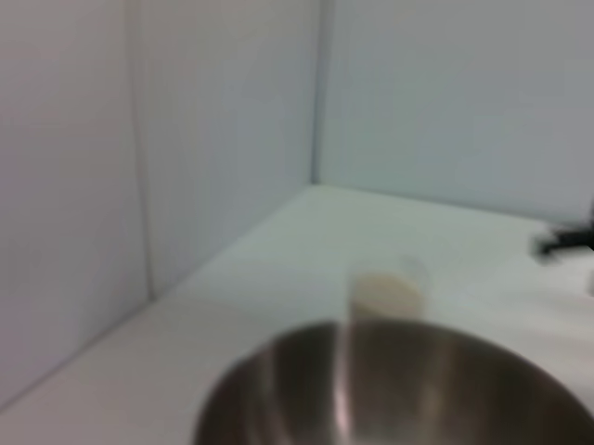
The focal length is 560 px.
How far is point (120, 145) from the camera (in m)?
0.473
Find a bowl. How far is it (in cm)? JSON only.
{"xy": [398, 389], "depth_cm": 39.9}
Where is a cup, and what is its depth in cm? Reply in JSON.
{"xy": [385, 295], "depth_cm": 47.8}
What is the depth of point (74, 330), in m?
0.480
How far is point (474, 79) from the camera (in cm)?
74.0
